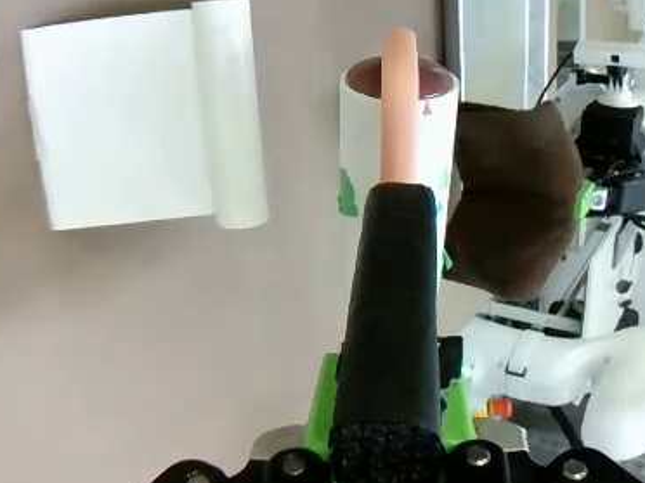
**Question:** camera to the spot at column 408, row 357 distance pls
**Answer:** 12.6 centimeters

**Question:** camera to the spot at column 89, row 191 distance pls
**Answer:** 29.7 centimeters

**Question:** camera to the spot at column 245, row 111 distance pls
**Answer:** 27.7 centimeters

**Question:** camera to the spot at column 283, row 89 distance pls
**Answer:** 42.8 centimeters

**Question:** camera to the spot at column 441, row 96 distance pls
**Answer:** 20.5 centimeters

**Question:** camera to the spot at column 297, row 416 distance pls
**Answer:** 51.9 centimeters

